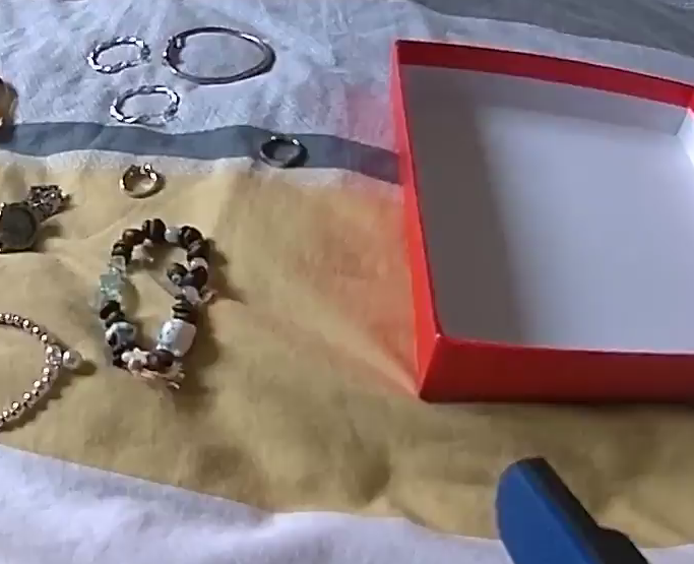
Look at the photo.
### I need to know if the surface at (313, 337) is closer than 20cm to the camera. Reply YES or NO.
NO

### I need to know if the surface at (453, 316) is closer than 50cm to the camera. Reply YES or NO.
YES

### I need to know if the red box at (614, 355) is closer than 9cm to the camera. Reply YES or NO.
NO

